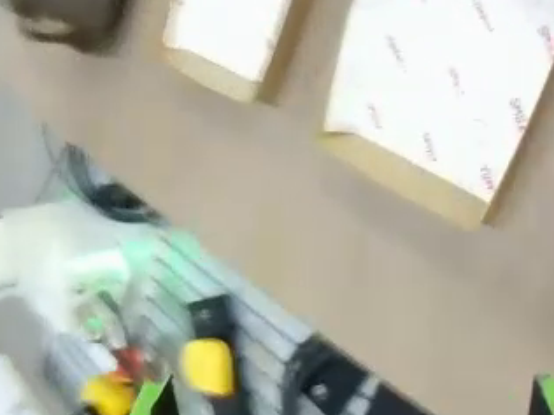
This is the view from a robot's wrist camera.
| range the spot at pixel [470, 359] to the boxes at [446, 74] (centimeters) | 17.4 |
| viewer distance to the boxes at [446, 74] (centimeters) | 36.8 |
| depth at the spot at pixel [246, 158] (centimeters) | 48.4 |
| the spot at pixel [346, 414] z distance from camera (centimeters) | 61.4 |
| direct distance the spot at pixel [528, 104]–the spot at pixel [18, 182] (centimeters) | 262.4 |
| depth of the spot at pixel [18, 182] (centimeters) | 263.0 |
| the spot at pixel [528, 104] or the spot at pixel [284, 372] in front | spot at pixel [528, 104] |
